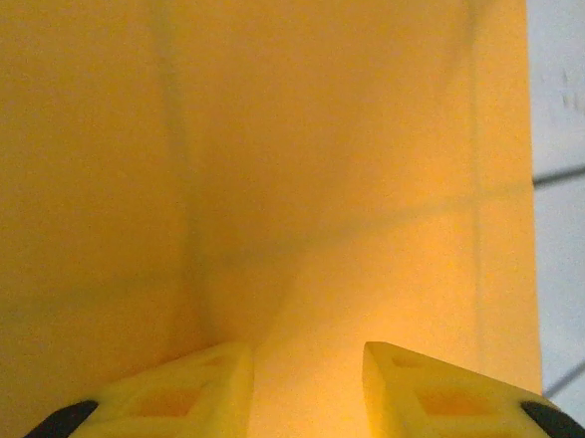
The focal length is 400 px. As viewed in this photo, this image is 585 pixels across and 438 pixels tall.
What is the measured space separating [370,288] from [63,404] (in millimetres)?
79

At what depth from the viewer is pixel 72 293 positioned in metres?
0.076

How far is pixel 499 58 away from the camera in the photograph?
0.447 feet

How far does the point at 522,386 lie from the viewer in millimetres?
167

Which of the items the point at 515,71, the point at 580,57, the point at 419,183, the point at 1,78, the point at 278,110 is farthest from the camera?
the point at 580,57

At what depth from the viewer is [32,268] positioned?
73 mm

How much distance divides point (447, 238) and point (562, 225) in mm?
79

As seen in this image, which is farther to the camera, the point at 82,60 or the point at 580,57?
the point at 580,57

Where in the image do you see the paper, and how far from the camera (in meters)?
(313, 154), 0.101 meters

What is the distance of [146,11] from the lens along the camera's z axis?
7.8 centimetres

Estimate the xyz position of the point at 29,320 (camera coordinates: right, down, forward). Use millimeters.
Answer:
(-48, 19, 73)

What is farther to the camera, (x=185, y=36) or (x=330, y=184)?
(x=330, y=184)

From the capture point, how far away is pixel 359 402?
0.388ft

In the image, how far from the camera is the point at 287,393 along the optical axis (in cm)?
10.4

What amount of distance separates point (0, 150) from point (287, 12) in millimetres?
67

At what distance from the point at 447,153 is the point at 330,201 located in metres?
0.049

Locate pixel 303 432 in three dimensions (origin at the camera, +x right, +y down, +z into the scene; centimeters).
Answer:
(0.3, 5.9, 10.8)

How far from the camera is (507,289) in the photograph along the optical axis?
0.153 meters
